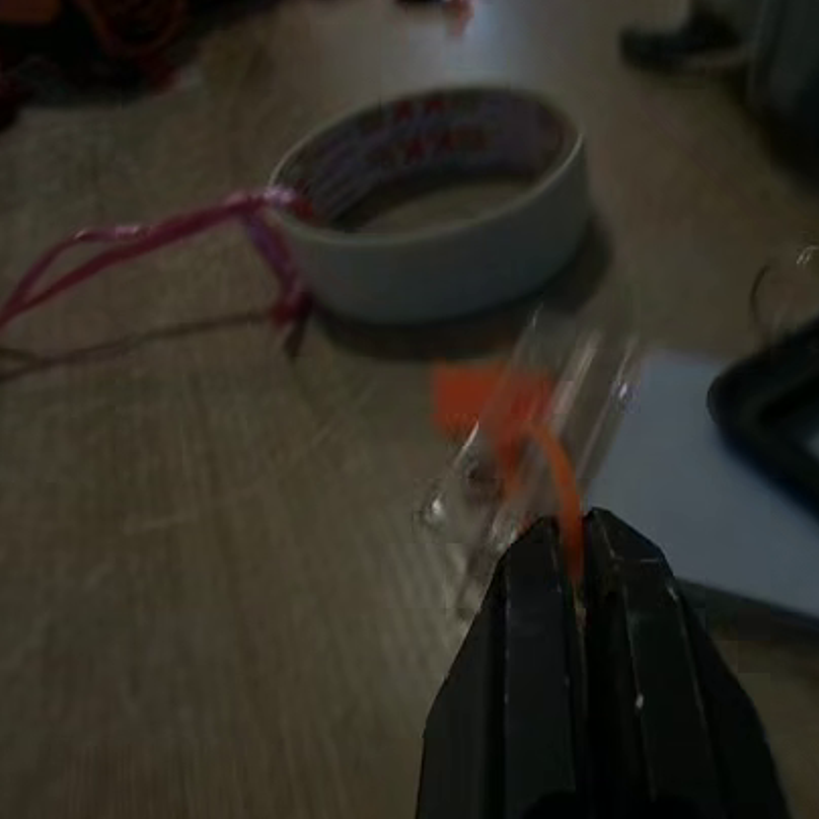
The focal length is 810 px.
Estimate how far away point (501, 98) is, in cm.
23.9
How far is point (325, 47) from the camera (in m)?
0.343
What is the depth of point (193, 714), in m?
0.141
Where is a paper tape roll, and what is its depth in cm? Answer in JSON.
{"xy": [444, 136], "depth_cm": 24.9}
